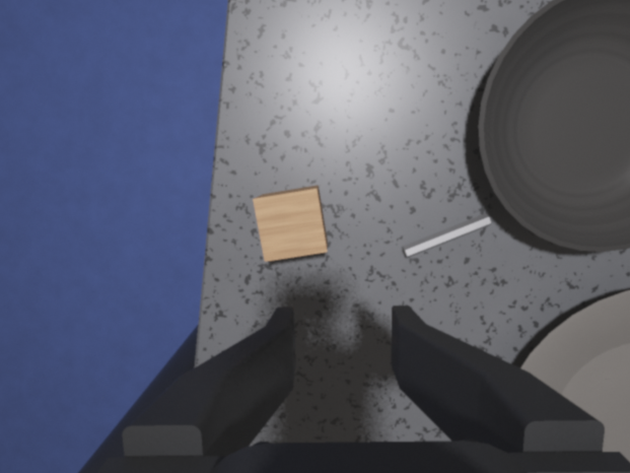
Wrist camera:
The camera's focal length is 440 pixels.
Q: Please tell me the depth of the bowl near 570,123 as seen from the camera. Roughly is fine. Write numbers in words.
A: Twenty-seven centimetres.
Q: Distance of the block near 291,223 from the lens? Roughly is fine. Write numbers in words.
A: Twenty-six centimetres.
Q: what depth is the spot at pixel 147,309 at
Roughly is fine. Write numbers in words.
A: One hundred twenty-four centimetres.
Q: What's the depth of the spot at pixel 549,160 in this frame? Roughly is fine. Write numbers in words.
A: Twenty-eight centimetres.
